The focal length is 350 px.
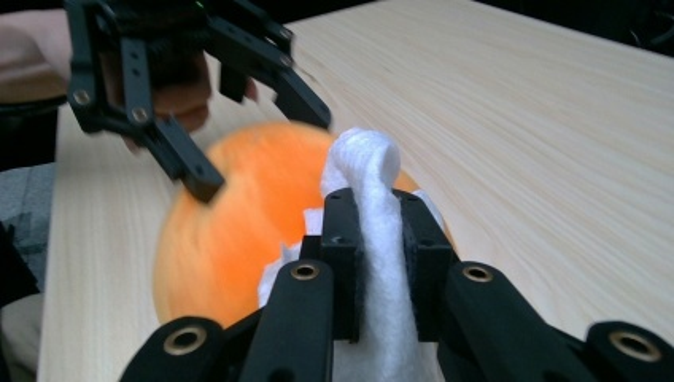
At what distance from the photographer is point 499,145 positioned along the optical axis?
28.4 centimetres

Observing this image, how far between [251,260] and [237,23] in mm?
148

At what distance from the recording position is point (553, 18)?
1.376 meters

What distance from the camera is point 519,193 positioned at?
24.3 cm

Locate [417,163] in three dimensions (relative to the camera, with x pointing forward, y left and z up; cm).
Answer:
(27.5, -6.4, 2.2)

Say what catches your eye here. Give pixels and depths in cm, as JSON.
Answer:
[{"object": "white wipe", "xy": [374, 239], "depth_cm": 8.6}]

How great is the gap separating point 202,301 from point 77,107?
9.7 centimetres

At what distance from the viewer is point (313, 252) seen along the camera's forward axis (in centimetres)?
8.3

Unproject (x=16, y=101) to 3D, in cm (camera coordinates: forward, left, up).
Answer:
(24.7, 23.0, 6.4)

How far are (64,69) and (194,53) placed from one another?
0.304ft

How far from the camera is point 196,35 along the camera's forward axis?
0.182m

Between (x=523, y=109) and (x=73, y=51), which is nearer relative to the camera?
(x=73, y=51)

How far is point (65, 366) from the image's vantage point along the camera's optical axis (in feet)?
0.582

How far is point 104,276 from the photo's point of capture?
21.7 centimetres

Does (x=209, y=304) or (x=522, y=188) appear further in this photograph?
(x=522, y=188)

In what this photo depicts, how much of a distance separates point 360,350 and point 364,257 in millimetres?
21

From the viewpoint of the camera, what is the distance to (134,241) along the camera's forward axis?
237mm

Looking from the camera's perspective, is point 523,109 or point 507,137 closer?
point 507,137
